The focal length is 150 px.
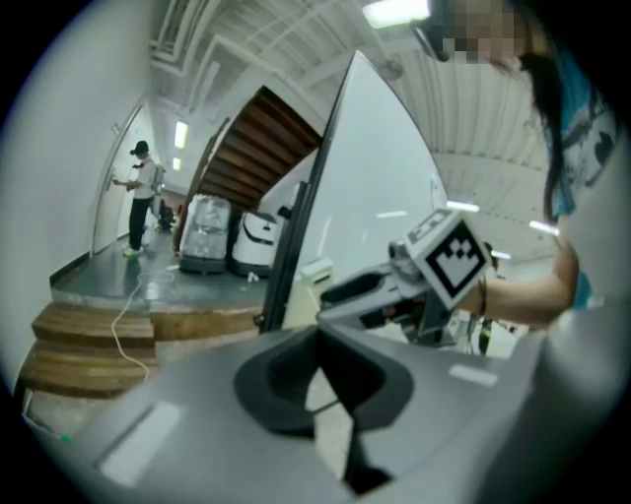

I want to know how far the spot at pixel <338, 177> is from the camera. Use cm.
29 centimeters
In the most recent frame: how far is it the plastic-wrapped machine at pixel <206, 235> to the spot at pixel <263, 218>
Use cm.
86 centimeters
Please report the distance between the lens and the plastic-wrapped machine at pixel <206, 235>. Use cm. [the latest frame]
180 centimeters
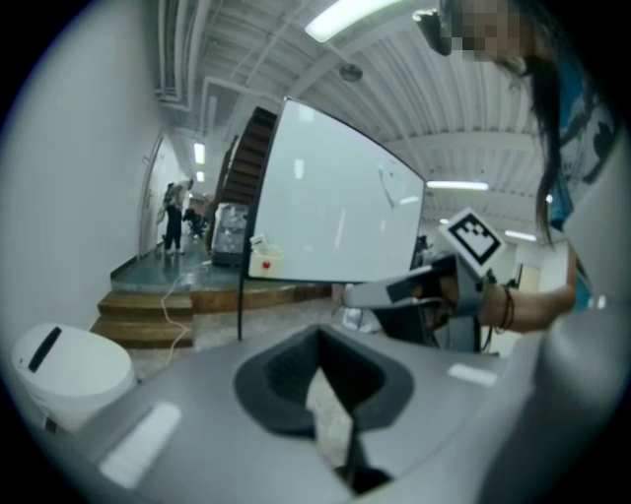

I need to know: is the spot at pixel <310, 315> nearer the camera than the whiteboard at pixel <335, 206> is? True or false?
false
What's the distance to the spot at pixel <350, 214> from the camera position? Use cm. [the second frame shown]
78 centimeters
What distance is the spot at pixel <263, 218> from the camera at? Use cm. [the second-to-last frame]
218 centimeters
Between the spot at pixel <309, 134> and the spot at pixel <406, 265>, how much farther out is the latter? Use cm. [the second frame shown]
47 centimeters
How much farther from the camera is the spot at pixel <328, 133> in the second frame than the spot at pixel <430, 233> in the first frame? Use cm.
53 centimeters
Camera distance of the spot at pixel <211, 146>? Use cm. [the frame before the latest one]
195 centimeters
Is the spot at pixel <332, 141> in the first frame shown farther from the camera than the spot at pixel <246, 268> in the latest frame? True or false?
false
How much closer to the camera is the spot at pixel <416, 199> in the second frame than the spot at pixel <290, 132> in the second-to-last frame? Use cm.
89 centimeters
